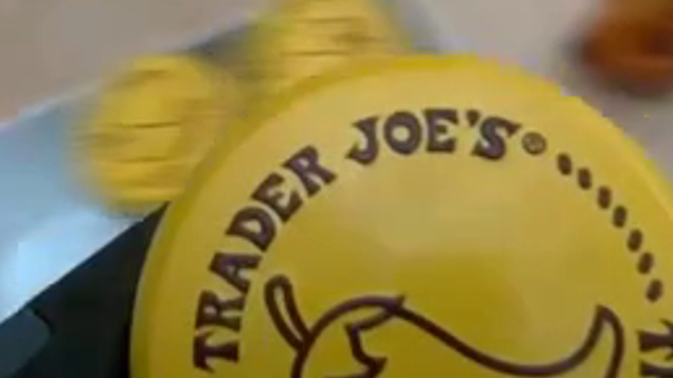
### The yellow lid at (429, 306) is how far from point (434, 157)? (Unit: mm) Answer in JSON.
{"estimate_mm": 12}

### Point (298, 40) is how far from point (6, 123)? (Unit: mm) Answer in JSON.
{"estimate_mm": 108}

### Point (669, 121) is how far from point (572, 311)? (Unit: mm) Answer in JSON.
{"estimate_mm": 304}

